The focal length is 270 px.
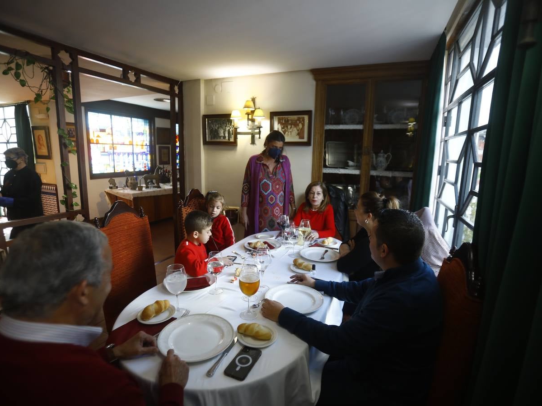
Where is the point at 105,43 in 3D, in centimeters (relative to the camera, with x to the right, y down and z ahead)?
(-166, -160, 275)

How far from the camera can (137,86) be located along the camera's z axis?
11.1 ft

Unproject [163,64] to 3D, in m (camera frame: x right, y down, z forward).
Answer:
(-1.31, -1.69, 3.34)

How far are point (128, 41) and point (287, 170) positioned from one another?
204 centimetres

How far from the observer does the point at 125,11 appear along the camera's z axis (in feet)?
6.91

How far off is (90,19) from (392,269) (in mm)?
2892

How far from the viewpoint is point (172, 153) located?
11.9 ft

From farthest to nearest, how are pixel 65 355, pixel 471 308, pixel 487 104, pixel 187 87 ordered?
1. pixel 187 87
2. pixel 487 104
3. pixel 471 308
4. pixel 65 355

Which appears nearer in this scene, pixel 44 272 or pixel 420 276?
pixel 44 272

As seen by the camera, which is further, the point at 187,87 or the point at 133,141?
the point at 133,141

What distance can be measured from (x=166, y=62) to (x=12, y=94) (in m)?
3.09

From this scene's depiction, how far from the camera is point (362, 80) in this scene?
3346mm

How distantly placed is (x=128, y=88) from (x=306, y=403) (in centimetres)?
491

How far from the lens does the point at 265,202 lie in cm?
307

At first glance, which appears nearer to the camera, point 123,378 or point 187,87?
point 123,378

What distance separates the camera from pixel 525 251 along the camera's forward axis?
0.65 m

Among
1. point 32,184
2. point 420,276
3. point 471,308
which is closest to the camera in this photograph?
point 471,308

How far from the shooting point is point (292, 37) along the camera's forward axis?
2.53 metres

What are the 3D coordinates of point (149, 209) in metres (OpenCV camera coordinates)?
(-2.56, 0.13, 5.77)

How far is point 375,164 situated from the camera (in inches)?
137

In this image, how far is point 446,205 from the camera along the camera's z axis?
7.79ft

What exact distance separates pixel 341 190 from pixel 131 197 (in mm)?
4020

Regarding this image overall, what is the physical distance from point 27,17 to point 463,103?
360cm
